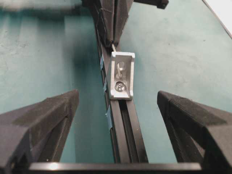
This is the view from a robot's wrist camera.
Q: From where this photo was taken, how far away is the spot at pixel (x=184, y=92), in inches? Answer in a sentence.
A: Looking through the camera, the spot at pixel (x=184, y=92) is about 9.9 inches away.
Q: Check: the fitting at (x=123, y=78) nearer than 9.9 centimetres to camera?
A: no
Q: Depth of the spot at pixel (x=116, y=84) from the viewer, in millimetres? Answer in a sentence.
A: The distance between the lens and the spot at pixel (x=116, y=84) is 191 millimetres.
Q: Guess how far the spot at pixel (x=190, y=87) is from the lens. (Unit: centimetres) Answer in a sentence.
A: The camera is separated from the spot at pixel (x=190, y=87) by 25.9 centimetres.
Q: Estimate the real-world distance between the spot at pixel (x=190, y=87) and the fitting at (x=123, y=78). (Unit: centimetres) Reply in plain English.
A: Straight-line distance, the spot at pixel (x=190, y=87) to the fitting at (x=123, y=78): 10.1 centimetres.
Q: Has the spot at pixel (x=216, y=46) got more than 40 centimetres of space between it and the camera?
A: no
